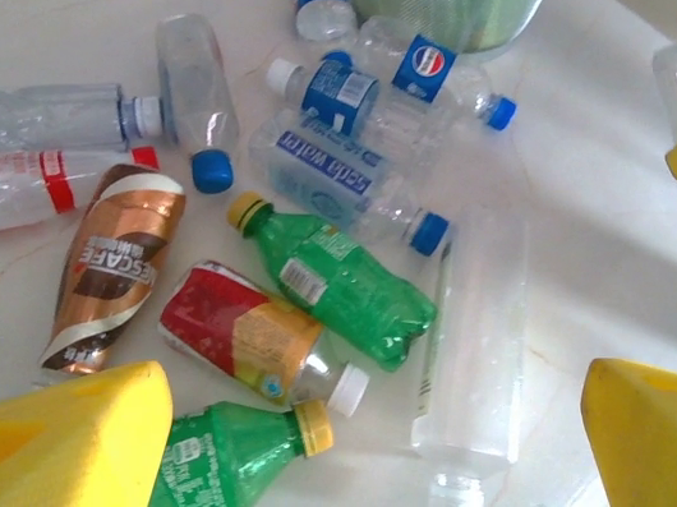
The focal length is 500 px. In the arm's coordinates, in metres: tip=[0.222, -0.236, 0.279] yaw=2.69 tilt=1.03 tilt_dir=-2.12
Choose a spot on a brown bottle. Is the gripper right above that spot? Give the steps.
Brown bottle: at (120, 244)
Spot straight below the gripper: (310, 480)
Error right in the image ≈ -0.129 m
Error up in the image ≈ 0.126 m
Image right, in the arm's axes = (cos(yaw), sin(yaw)) = (cos(2.69), sin(2.69)) = (-0.900, 0.436)
Image up, in the arm's axes = (-sin(yaw), cos(yaw)) = (-0.436, -0.900)
Move = error right * image right + error up * image up = -0.129 * (-0.900, 0.436) + 0.126 * (-0.436, -0.900) = (0.061, -0.170) m
Goal = tip + move = (0.222, -0.236) + (0.061, -0.170) = (0.283, -0.406) m
Length of the move = sqrt(0.061^2 + (-0.170)^2) = 0.181 m
Lined up (within 0.02 m)? 0.181 >= 0.02, so no
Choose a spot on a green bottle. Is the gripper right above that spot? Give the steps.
Green bottle: at (319, 267)
Spot straight below the gripper: (310, 480)
Error right in the image ≈ -0.004 m
Error up in the image ≈ 0.117 m
Image right, in the arm's axes = (cos(yaw), sin(yaw)) = (cos(2.69), sin(2.69)) = (-0.900, 0.436)
Image up, in the arm's axes = (-sin(yaw), cos(yaw)) = (-0.436, -0.900)
Move = error right * image right + error up * image up = -0.004 * (-0.900, 0.436) + 0.117 * (-0.436, -0.900) = (-0.047, -0.107) m
Goal = tip + move = (0.222, -0.236) + (-0.047, -0.107) = (0.175, -0.343) m
Length of the move = sqrt((-0.047)^2 + (-0.107)^2) = 0.117 m
Lined up (within 0.02 m)? 0.117 >= 0.02, so no
